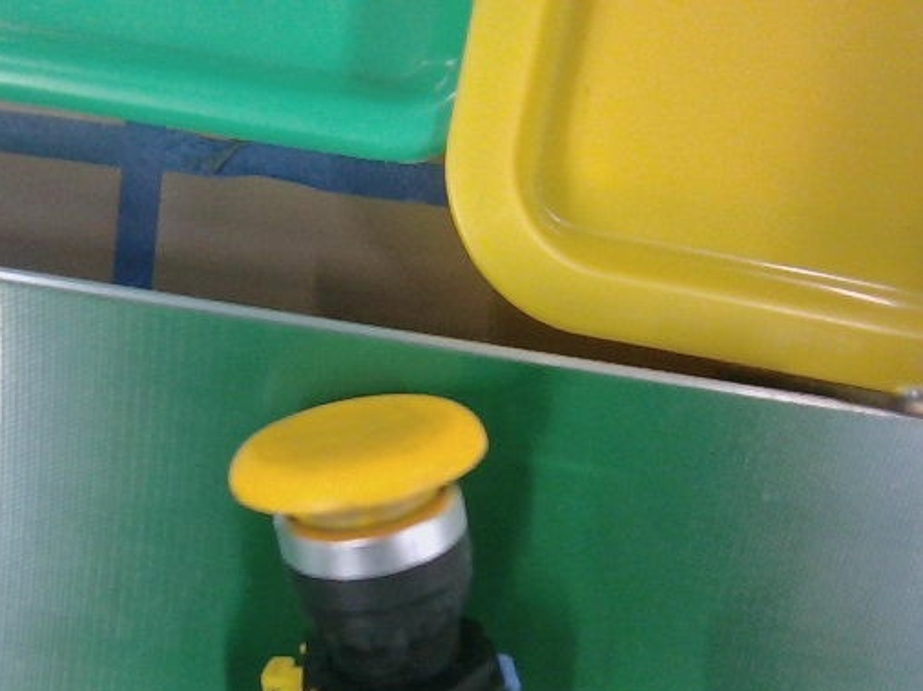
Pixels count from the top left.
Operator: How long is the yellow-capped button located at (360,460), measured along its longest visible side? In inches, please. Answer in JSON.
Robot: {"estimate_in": 1.6}
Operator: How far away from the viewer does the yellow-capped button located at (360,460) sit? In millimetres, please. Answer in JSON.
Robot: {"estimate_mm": 130}
